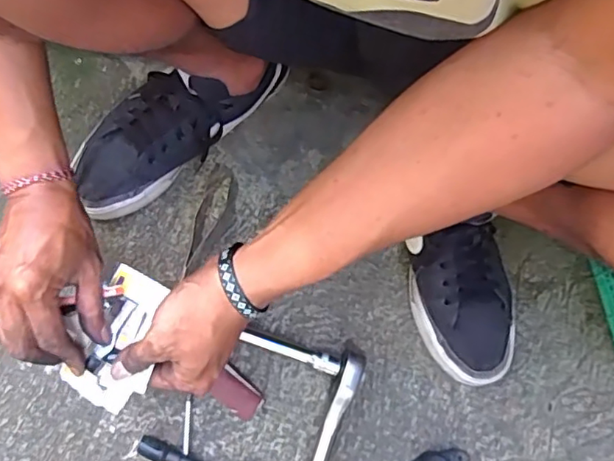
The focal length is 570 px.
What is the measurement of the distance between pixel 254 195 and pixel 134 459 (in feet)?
0.913

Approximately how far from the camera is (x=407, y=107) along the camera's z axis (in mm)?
352

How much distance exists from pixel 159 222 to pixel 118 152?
0.083 metres

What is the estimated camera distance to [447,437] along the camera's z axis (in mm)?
587

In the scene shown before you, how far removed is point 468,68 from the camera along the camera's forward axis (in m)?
0.336

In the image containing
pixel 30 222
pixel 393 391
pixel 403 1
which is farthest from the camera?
pixel 393 391

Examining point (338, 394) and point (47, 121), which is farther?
point (338, 394)

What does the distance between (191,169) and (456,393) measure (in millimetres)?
347

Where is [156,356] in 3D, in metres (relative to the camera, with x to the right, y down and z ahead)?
(-0.106, 0.087, 0.390)

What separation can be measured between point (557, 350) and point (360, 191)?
1.287 feet

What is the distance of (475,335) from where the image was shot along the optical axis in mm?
579

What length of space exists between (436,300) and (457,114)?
11.06 inches

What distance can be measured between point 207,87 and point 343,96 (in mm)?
202

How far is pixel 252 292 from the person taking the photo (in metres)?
0.380

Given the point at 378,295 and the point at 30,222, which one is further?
the point at 378,295

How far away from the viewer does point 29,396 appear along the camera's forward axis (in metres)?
0.523

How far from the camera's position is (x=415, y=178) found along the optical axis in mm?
341

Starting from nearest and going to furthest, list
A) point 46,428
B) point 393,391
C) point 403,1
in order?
point 403,1 → point 46,428 → point 393,391

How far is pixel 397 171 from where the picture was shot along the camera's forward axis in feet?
1.133

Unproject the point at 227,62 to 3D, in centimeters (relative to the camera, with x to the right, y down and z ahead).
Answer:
(-7.1, -14.7, 48.9)

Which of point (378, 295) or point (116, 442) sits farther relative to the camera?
point (378, 295)

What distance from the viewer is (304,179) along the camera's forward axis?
0.611 metres

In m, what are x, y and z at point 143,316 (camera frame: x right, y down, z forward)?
(-0.130, 0.067, 0.437)
